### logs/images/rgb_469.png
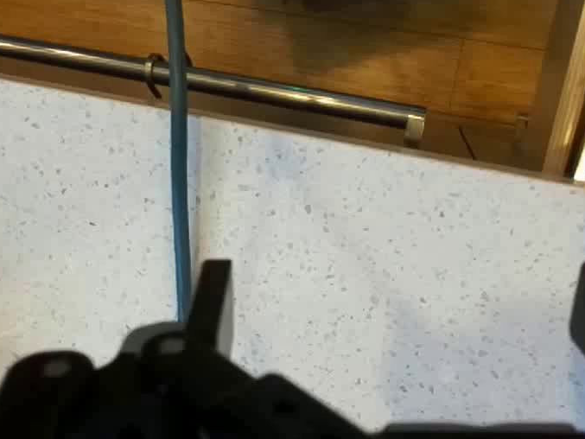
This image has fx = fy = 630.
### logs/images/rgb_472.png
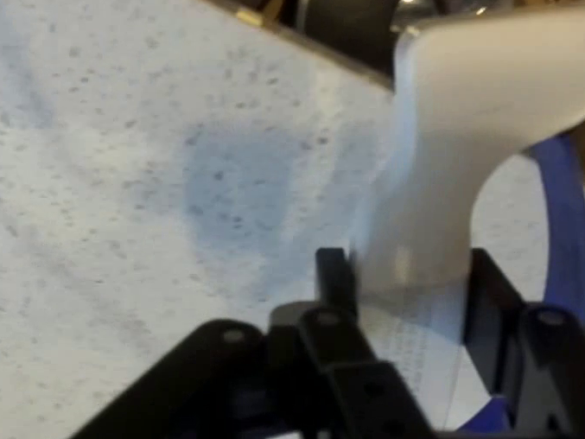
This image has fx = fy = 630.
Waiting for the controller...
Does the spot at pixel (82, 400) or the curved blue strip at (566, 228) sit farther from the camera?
The spot at pixel (82, 400).

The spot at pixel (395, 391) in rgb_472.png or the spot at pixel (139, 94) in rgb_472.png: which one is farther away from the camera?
The spot at pixel (139, 94) in rgb_472.png.

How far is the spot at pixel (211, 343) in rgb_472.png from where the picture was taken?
11.6 cm.

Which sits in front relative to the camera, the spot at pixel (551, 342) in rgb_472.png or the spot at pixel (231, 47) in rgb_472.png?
The spot at pixel (551, 342) in rgb_472.png.

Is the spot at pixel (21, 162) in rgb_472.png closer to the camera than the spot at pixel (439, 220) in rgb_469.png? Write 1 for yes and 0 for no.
1

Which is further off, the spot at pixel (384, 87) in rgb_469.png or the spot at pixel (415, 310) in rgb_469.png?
The spot at pixel (384, 87) in rgb_469.png.

